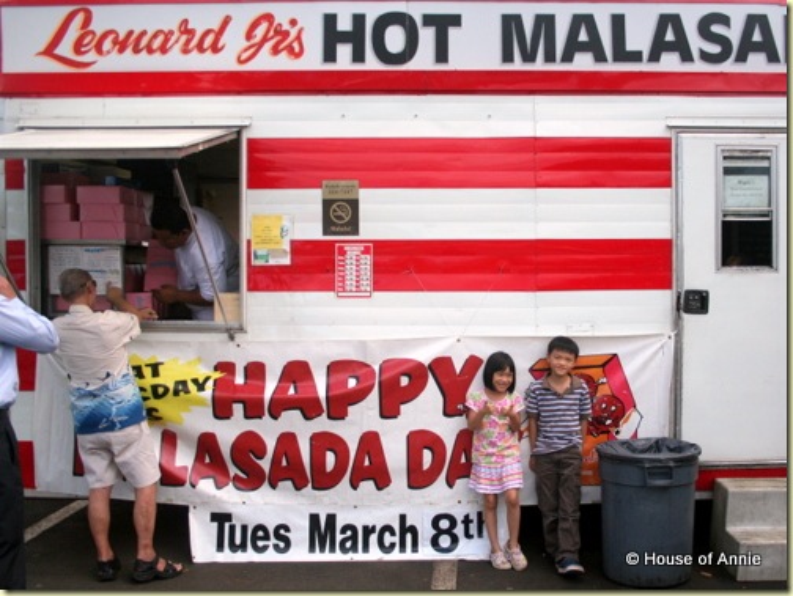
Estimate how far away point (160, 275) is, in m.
5.609
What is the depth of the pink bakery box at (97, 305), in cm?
545.7
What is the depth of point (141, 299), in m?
5.484
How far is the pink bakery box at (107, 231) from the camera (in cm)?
544.5
